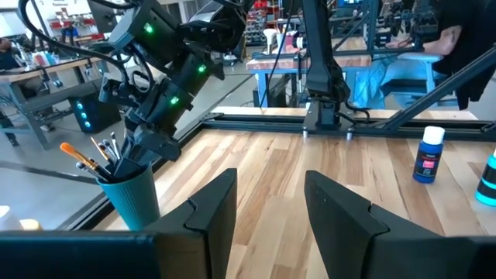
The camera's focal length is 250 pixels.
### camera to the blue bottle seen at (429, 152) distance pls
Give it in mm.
Around 418 millimeters.

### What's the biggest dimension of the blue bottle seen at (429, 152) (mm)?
Around 102 millimeters, longest side.

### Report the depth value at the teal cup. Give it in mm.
Looks like 376 millimeters.

